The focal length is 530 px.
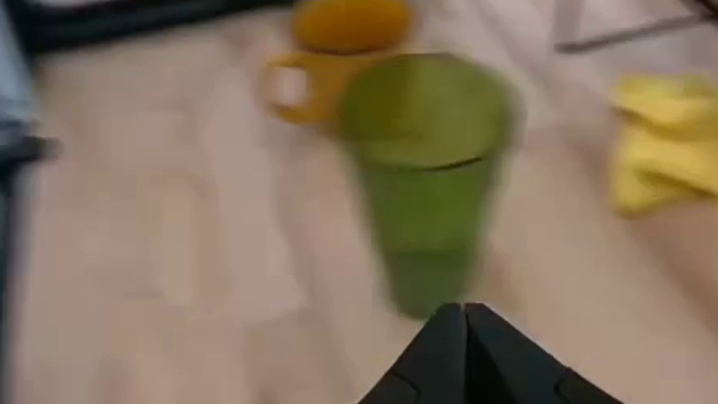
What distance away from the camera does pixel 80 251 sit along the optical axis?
1.405ft

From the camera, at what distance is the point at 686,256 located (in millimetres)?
365

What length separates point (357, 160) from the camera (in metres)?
0.253

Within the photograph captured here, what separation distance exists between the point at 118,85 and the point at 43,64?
0.100 metres

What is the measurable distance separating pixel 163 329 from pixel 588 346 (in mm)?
287

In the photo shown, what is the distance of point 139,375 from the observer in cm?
35.2

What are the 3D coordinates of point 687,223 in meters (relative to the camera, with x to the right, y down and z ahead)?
(0.256, 0.017, 0.384)

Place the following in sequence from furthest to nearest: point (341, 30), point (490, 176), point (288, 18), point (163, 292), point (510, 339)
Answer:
1. point (288, 18)
2. point (341, 30)
3. point (163, 292)
4. point (490, 176)
5. point (510, 339)

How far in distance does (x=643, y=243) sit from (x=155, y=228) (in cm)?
37.9

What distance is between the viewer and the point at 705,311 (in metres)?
0.334

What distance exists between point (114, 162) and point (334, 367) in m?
0.287

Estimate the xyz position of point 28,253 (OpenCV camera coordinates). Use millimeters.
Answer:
(-252, 40, 432)

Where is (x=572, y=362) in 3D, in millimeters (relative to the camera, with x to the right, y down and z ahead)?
(138, 104, 323)

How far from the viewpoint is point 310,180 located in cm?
45.6

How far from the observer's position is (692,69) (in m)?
0.510

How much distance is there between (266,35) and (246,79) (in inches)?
3.10

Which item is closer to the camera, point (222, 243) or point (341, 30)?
point (222, 243)

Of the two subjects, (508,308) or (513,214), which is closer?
(508,308)

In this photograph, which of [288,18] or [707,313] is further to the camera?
[288,18]

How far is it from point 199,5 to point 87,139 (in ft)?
0.682

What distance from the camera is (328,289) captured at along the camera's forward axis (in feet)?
1.250

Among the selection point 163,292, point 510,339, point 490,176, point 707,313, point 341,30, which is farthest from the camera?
point 341,30

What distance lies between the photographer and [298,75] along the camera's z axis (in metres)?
0.553
